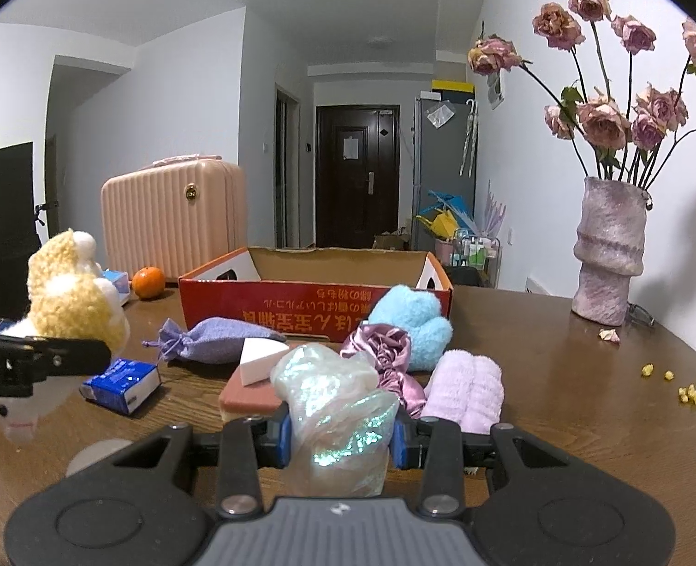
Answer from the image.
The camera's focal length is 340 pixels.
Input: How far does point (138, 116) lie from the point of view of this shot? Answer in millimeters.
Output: 2671 millimeters from the camera.
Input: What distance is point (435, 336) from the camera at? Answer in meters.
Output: Roughly 0.326 meters.
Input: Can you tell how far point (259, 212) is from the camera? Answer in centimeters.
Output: Roughly 325.9 centimeters.
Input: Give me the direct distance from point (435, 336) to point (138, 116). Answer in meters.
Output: 3.641 meters
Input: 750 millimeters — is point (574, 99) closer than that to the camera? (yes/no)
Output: yes
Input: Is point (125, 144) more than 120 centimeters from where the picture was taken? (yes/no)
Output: yes
